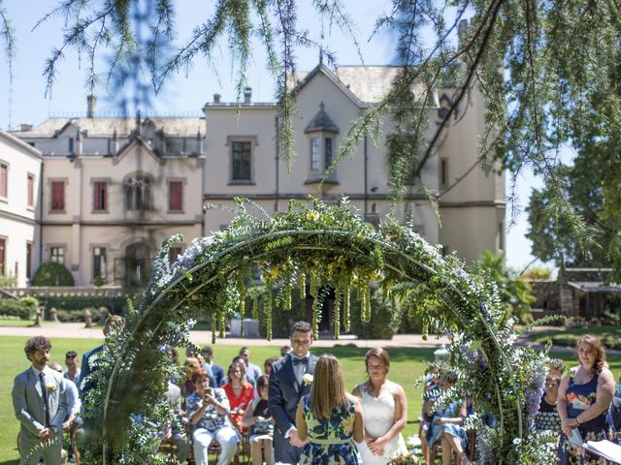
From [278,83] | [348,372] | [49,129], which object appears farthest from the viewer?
[49,129]

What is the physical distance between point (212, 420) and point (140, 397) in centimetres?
620

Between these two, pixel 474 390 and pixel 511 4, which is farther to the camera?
pixel 474 390

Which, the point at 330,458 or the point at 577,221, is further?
the point at 330,458

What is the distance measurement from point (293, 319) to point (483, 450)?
21.8m

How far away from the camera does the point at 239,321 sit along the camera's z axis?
2855cm

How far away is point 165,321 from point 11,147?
2.59m

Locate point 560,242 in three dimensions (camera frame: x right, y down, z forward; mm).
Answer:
(1288, 53, 3984)

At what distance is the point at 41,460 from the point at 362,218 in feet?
16.2

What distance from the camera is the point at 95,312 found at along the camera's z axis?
33.3 m

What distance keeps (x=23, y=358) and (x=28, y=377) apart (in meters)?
12.3

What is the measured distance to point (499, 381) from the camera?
5918mm

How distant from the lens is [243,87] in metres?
3.24

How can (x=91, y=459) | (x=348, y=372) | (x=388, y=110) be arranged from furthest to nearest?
(x=348, y=372), (x=91, y=459), (x=388, y=110)

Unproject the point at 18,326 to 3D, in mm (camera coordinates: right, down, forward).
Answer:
(-10984, 3564, 29125)

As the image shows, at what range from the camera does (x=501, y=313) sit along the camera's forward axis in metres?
5.99

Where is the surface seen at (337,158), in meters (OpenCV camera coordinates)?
(0.13, -0.35, 3.65)

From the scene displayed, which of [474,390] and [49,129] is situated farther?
[49,129]

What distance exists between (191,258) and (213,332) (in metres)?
0.66

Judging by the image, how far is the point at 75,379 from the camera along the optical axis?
980 cm

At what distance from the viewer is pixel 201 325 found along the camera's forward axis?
32469mm

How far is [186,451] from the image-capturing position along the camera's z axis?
9.05 meters

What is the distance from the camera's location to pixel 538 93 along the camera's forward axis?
13.4 ft
